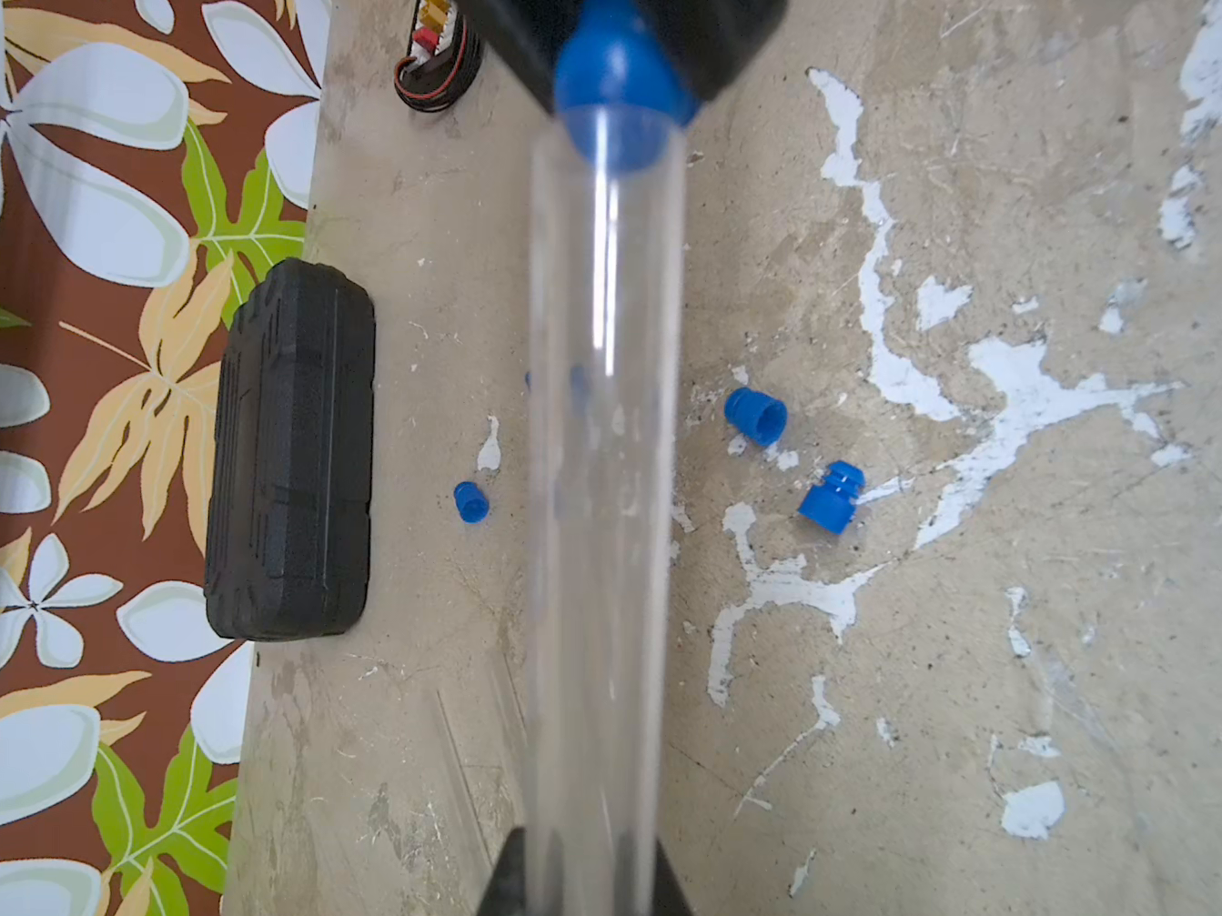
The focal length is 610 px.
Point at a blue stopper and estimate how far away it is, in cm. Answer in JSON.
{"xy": [829, 507], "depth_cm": 19.9}
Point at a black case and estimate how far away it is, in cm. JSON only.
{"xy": [288, 514], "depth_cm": 38.7}
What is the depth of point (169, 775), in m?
0.528
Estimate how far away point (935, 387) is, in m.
0.193
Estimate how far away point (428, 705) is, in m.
0.361
